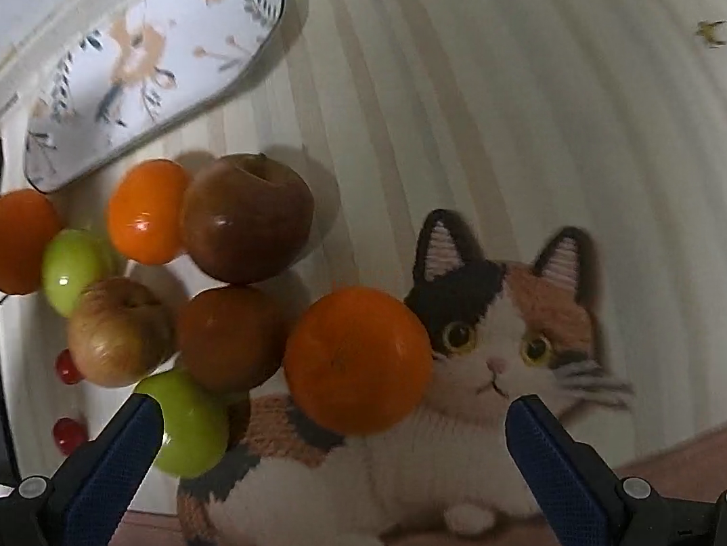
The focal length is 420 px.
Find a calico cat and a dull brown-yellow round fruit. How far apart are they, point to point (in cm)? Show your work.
Calico cat: pixel (315, 498), depth ≈ 20.9 cm
Dull brown-yellow round fruit: pixel (232, 330), depth ≈ 19.1 cm
Offset across the image ≈ 10.4 cm
Depth offset = 20.9 - 19.1 = 1.8 cm
Distance = sqrt(offset across the image^2 + depth offset^2) = sqrt(10.4^2 + 1.8^2) = 10.6 cm
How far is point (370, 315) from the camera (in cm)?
16.7
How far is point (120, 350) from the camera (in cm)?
20.4
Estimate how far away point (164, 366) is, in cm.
24.9
